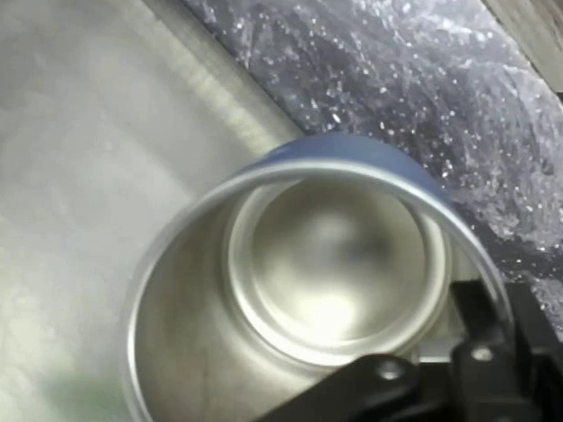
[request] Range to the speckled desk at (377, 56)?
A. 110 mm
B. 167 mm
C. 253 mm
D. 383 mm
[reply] C. 253 mm
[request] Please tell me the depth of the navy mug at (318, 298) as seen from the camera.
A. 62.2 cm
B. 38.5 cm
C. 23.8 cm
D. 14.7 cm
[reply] C. 23.8 cm
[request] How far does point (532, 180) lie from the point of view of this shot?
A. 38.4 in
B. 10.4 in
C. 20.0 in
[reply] B. 10.4 in
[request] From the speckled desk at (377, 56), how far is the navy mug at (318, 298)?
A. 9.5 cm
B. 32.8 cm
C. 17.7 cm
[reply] A. 9.5 cm
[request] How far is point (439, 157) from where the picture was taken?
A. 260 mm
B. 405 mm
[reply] A. 260 mm
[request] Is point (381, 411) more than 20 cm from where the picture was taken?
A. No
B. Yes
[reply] A. No
